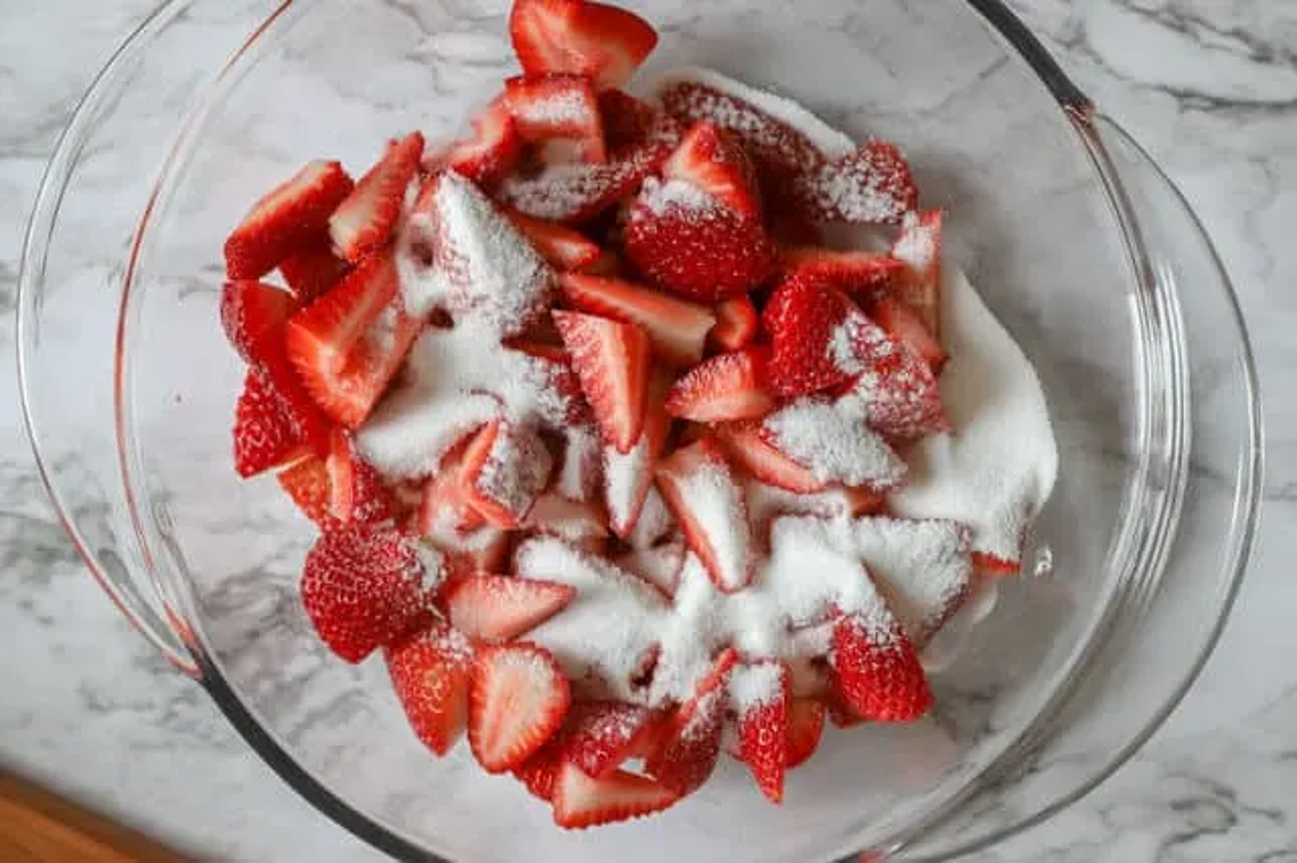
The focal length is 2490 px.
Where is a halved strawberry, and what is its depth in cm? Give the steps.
Location: (645, 312)
Opposite edges: (560, 278), (706, 339)
Apparent span = √((706 - 560)² + (339 - 278)²) = 158 px
Real span ≈ 3.2 cm
Depth = focal length × real span / apparent span = 2490 × 3.2 / 158 = 50.4 cm
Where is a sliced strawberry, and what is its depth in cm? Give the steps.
Location: (351, 341)
Opposite edges: (325, 412), (384, 256)
Apparent span = √((384 - 325)² + (412 - 256)²) = 167 px
Real span ≈ 3.3 cm
Depth = focal length × real span / apparent span = 2490 × 3.3 / 167 = 49.2 cm
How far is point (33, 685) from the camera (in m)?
0.58
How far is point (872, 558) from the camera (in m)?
0.50
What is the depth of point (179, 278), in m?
0.53
